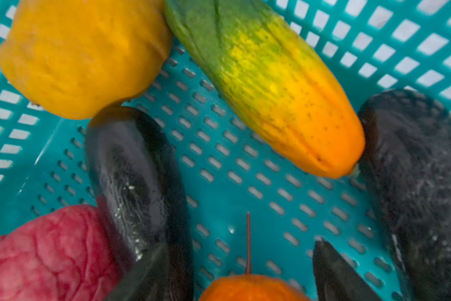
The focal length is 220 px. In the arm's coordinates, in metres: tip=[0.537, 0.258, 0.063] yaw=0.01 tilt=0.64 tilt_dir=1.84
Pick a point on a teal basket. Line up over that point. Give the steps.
Teal basket: at (434, 26)
Going straight down, the gripper lands at: (246, 229)
Error right in the image ≈ 0.075 m
Error up in the image ≈ 0.081 m
Image right, in the arm's axes = (cos(yaw), sin(yaw)) = (cos(0.01), sin(0.01)) = (1.000, 0.010)
Image up, in the arm's axes = (-sin(yaw), cos(yaw)) = (-0.010, 1.000)
Move = error right × image right + error up × image up = 0.075 × (1.000, 0.010) + 0.081 × (-0.010, 1.000) = (0.074, 0.082) m
Goal = tip + move = (0.537, 0.258) + (0.074, 0.082) = (0.611, 0.340) m
Distance to move = √(0.074² + 0.082²) = 0.110 m
Already lined up (within 0.02 m)? 0.110 ≥ 0.02, so no
